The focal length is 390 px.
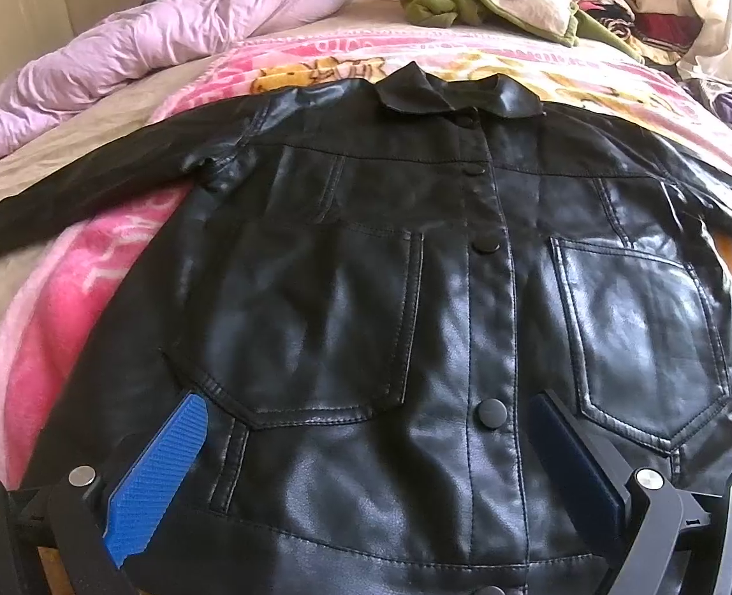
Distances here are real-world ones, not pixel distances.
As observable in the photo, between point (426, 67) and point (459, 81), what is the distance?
3.43 inches

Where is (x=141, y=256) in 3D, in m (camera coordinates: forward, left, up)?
(0.234, 0.152, 0.027)

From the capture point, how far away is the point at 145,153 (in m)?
0.333

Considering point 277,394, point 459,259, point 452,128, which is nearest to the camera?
point 277,394

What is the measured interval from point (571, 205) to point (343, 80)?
0.975 ft

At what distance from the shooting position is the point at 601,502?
2.55 inches

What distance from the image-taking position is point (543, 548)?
0.140 m

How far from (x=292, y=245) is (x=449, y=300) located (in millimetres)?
104

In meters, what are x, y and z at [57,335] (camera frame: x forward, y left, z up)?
(0.210, 0.214, -0.028)

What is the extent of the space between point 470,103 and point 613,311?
0.914 ft

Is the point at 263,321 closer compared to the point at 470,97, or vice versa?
the point at 263,321

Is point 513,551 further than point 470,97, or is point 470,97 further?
point 470,97

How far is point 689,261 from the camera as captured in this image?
0.782ft

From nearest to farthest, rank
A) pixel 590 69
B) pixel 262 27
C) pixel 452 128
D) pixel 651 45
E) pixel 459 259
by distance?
pixel 459 259 → pixel 452 128 → pixel 590 69 → pixel 262 27 → pixel 651 45

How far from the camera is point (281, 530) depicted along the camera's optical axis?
0.427ft

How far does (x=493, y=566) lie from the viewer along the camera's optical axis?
0.131 metres

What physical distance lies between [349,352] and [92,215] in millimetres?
299

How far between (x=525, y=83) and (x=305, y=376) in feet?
1.812

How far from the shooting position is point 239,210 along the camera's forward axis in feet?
0.946

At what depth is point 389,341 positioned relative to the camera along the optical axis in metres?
0.204

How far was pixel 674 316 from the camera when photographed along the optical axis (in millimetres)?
209

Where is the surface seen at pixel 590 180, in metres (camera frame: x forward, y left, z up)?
(0.307, -0.207, 0.106)

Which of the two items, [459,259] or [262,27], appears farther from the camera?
[262,27]
